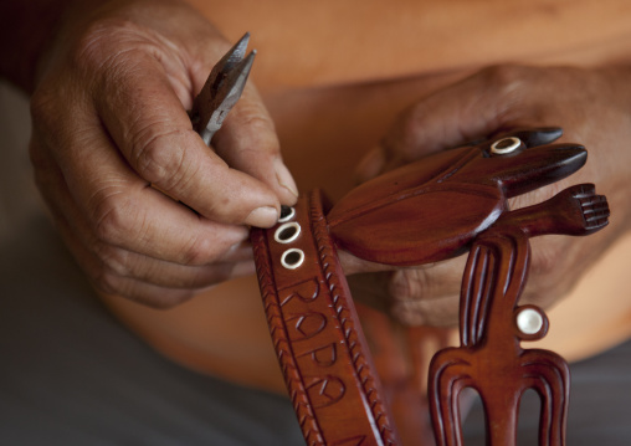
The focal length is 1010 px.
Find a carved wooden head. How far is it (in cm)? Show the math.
Location: (446, 188)
Opposite edges: (337, 242), (578, 145)
Size in pixels = sqrt((578 - 337)**2 + (242 - 145)**2) = 260 px
Real size ~ 11.0 cm
Depth = focal length * real size / size in pixels = 1010 * 11.0 / 260 = 42.7 cm
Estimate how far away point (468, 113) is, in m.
0.52
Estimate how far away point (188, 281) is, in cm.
50.2
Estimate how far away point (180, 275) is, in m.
0.50
